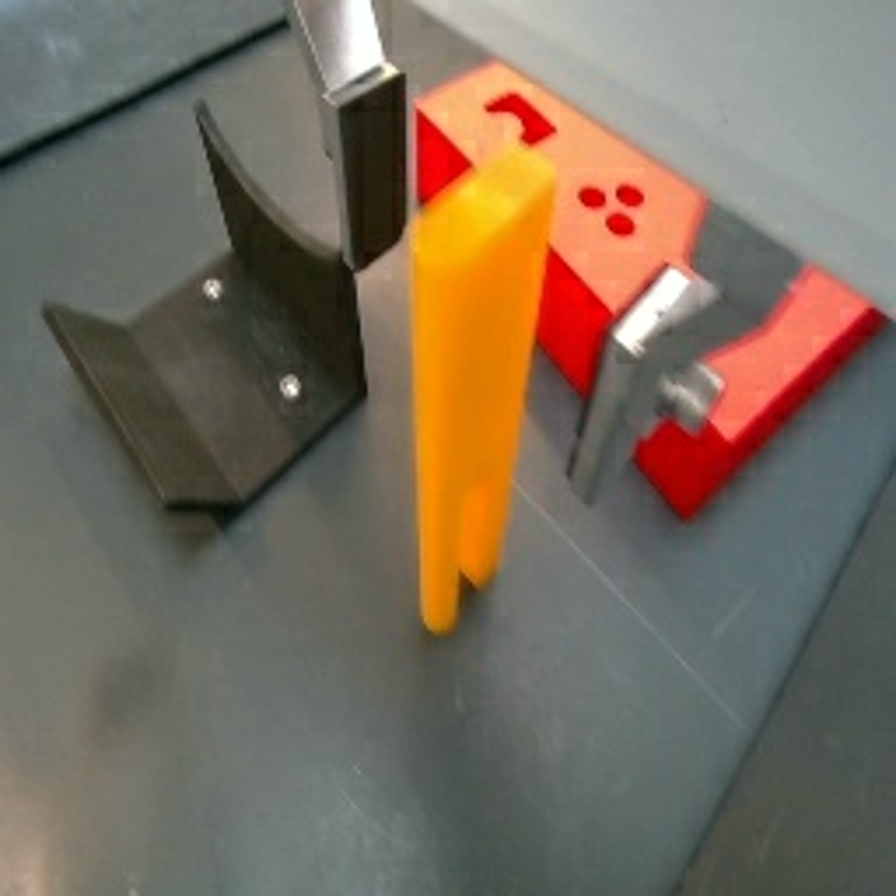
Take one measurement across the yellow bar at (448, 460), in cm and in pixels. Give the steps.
Physical size ≈ 14.6 cm
Opposite edges: (425, 623), (491, 165)
Apparent size = √((491 − 425)² + (623 − 165)²) = 463 px
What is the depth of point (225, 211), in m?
0.310
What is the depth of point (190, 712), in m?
0.219
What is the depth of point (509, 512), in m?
0.261
